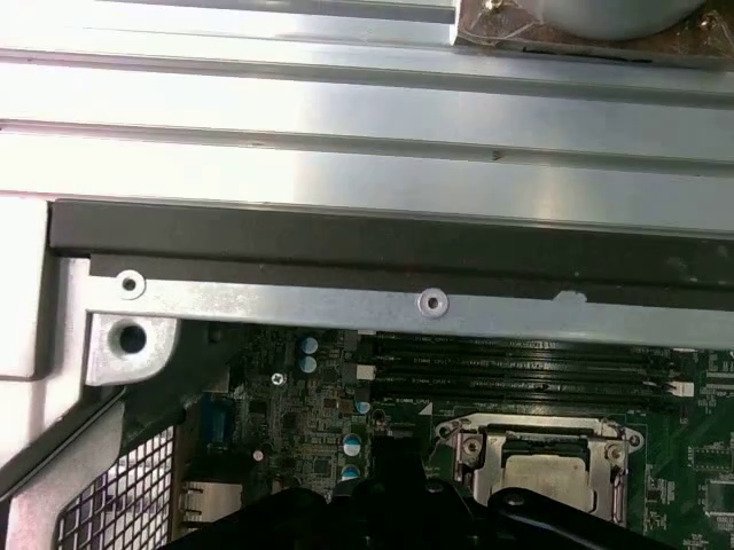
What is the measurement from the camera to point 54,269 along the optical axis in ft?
0.25

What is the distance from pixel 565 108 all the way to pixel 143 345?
258 millimetres

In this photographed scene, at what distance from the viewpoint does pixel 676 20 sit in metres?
0.25

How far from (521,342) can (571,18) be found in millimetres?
176

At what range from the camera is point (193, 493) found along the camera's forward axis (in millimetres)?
189

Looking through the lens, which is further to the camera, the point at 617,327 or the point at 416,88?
the point at 416,88

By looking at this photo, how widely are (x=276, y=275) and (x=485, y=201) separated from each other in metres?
0.20

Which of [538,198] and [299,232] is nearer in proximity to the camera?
[299,232]

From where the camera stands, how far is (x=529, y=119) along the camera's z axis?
0.838 feet

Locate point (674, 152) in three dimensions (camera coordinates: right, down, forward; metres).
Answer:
(0.176, -0.072, 0.256)

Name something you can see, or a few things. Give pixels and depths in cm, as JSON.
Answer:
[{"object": "cpu", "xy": [551, 470], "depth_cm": 21.3}, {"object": "case wall", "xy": [344, 297], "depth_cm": 7.5}]

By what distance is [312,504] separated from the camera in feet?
0.35

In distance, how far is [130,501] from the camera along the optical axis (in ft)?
0.49

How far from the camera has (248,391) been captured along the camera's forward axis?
22.0 centimetres

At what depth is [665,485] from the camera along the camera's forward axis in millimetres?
221

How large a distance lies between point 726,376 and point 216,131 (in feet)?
0.97

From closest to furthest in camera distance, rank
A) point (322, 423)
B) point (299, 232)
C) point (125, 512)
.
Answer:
1. point (299, 232)
2. point (125, 512)
3. point (322, 423)

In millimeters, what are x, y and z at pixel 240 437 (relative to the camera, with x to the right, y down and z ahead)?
(-60, 76, 218)
